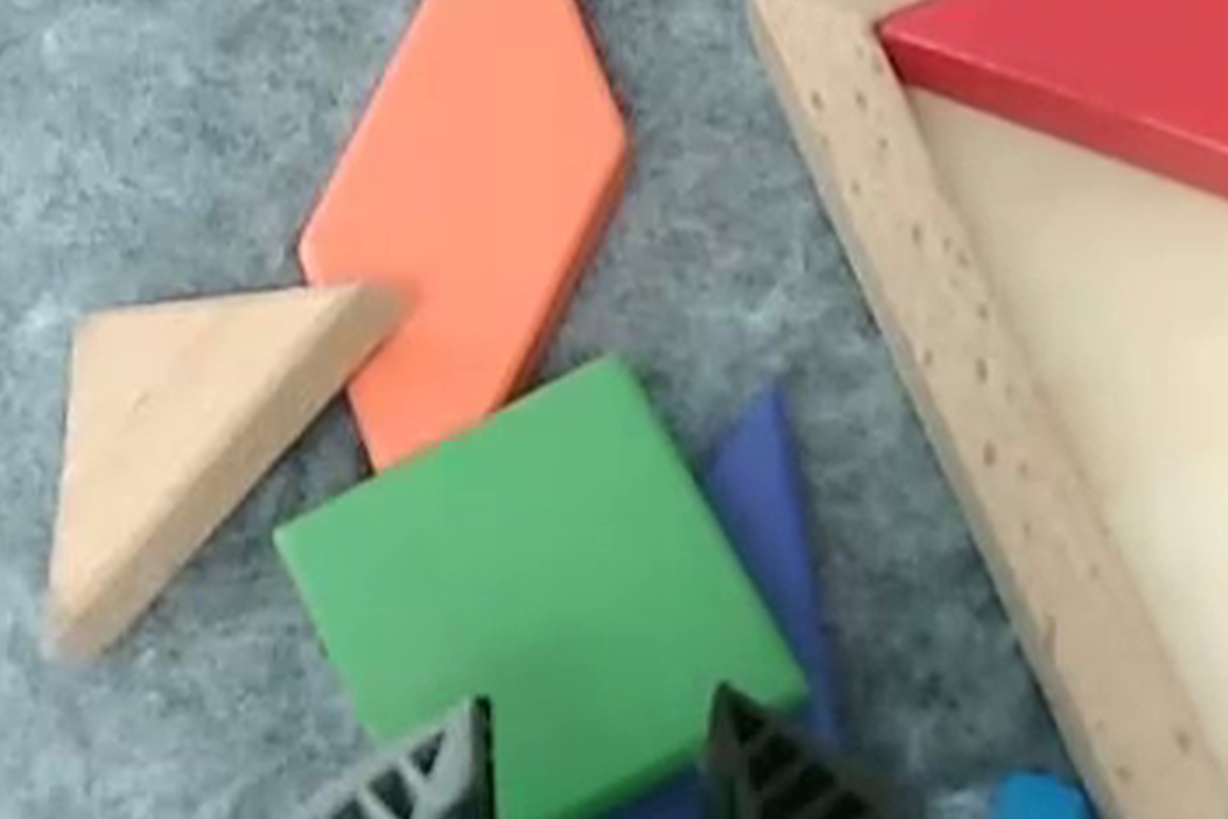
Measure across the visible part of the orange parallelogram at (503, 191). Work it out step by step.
Actual span: about 2.7 cm
Opposite edges: (362, 119), (599, 240)
Apparent span = sqrt((599 - 362)^2 + (240 - 119)^2) = 266 px
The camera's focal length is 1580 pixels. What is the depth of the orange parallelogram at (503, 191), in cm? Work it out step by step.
Depth = focal length * actual span / apparent span = 1580 * 2.7 / 266 = 16.0 cm
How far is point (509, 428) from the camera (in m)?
0.140
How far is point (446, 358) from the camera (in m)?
0.153
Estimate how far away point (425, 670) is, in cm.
13.7
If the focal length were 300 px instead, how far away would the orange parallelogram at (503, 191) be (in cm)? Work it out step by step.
Depth = focal length * actual span / apparent span = 300 * 2.7 / 266 = 3.0 cm
